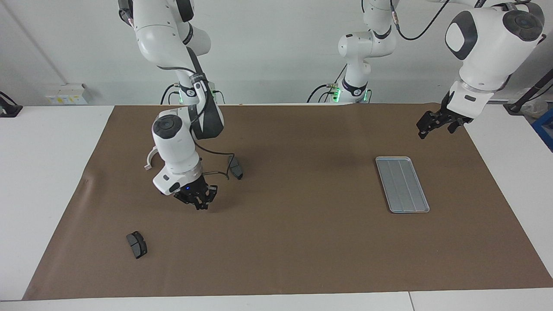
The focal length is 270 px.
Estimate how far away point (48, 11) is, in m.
1.45
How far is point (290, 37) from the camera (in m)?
1.65
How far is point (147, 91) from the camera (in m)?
1.94
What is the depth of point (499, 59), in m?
0.51
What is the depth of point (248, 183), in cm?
99.4
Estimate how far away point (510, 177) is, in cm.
104.4
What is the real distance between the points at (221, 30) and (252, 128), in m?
0.80
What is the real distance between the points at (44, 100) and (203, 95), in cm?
188.0
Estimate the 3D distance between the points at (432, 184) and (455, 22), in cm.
62.2
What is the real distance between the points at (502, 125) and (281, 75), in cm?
128.2
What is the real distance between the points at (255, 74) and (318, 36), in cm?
48.8
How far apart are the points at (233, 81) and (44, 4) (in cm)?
108.4
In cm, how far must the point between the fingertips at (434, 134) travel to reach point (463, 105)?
21.0
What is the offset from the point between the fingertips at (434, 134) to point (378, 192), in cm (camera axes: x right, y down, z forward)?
-8.4, 19.9, 21.1
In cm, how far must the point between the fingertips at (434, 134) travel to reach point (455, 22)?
30.5
